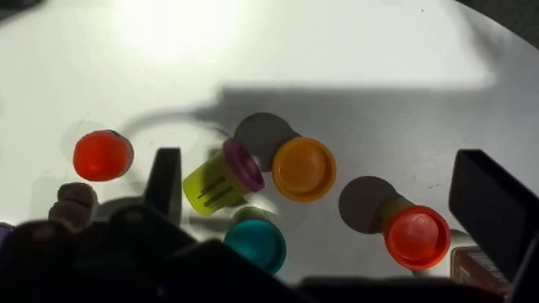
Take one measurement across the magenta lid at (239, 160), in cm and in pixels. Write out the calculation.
Physical size ≈ 4.9 cm
Edge pixels: (225, 141), (261, 189)
Size in the image = √((261 − 225)² + (189 − 141)²) = 60 px
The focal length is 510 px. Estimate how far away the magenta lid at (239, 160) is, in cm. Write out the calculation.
Depth = focal length × physical size ÷ size in the image = 510 × 4.9 ÷ 60 = 41.6 cm
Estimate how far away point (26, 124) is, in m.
0.453
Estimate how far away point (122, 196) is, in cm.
46.1
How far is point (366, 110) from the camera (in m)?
0.448
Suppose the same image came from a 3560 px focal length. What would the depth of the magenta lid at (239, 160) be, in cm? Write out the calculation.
Depth = focal length × physical size ÷ size in the image = 3560 × 4.9 ÷ 60 = 290.7 cm
